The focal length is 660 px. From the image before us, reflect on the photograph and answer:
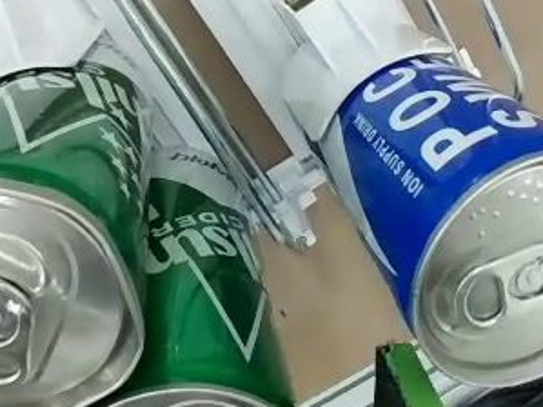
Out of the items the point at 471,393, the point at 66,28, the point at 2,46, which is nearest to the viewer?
the point at 2,46

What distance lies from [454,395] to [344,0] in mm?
420

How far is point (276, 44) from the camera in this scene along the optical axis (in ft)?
0.74

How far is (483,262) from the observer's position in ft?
0.38

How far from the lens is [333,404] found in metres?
0.50

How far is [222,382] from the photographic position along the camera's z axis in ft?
0.39

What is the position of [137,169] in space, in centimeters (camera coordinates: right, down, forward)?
(-2.9, -0.7, 14.2)

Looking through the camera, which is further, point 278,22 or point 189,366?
point 278,22

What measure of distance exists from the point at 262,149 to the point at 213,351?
0.418 ft

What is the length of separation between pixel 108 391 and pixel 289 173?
15.0 cm

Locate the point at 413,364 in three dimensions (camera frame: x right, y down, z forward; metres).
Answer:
(0.031, 0.035, 0.138)

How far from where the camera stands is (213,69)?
22.9 centimetres

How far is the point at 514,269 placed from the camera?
116 mm

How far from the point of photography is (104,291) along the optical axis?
0.11m

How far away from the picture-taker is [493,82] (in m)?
0.26

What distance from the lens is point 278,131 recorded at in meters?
0.24

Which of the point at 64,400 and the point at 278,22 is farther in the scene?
the point at 278,22

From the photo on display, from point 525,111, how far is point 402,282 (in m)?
0.04

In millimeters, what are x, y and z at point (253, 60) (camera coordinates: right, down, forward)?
(-6, -50, 226)

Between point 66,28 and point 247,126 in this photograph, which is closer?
point 66,28

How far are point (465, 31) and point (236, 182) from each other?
0.350ft

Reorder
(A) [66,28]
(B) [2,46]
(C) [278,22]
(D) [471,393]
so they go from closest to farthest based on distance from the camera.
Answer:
(B) [2,46] < (A) [66,28] < (C) [278,22] < (D) [471,393]
